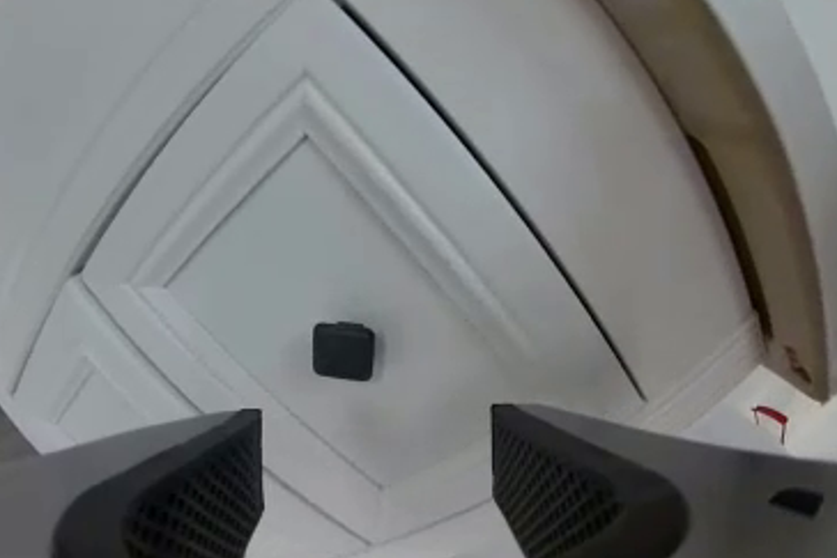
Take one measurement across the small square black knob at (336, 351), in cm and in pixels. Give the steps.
Physical size ≈ 3.3 cm
Opposite edges: (313, 351), (373, 351)
Apparent size = 373 - 313 = 60 px
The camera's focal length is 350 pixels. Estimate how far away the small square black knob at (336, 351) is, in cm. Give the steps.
Depth = focal length · physical size / apparent size = 350 · 3.3 / 60 = 19.2 cm
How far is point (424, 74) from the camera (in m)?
0.154
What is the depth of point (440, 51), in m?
0.149
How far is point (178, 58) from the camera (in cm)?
15.8
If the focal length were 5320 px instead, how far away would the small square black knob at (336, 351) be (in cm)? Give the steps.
Depth = focal length · physical size / apparent size = 5320 · 3.3 / 60 = 292.6 cm
